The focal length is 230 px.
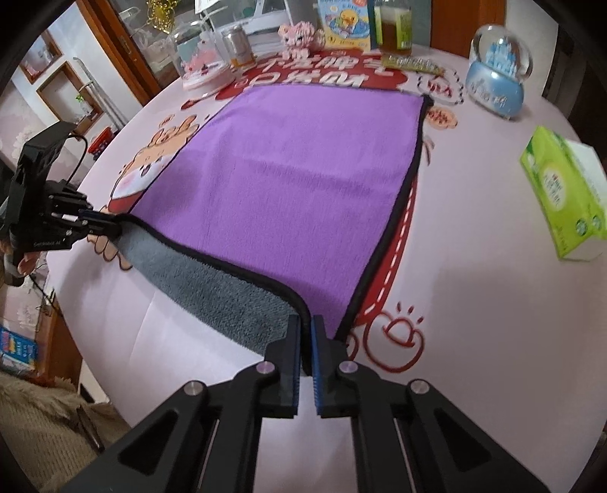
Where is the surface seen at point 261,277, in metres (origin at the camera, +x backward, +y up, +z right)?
(-0.159, -0.012, -0.030)

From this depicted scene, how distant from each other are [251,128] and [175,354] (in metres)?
0.257

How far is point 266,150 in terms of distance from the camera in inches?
8.74

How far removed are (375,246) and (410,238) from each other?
0.098 feet

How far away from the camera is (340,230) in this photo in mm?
172

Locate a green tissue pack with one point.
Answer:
(565, 197)

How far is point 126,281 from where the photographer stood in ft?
0.662

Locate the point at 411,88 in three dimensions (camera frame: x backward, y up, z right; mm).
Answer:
(-244, 253, 158)

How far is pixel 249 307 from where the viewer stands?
0.505ft

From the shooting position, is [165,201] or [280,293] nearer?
[280,293]

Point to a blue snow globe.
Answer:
(497, 79)

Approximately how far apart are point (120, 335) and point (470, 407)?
320 millimetres

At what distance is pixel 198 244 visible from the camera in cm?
19.2

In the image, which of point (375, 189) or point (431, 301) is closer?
point (431, 301)

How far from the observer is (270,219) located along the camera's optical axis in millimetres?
188

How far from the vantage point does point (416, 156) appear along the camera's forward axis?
0.615 ft

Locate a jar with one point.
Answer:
(394,27)

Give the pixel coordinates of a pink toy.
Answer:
(299,34)

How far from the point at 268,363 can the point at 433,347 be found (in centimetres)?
11.5

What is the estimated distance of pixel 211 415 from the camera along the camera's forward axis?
6.2 cm

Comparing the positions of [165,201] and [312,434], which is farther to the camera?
[165,201]
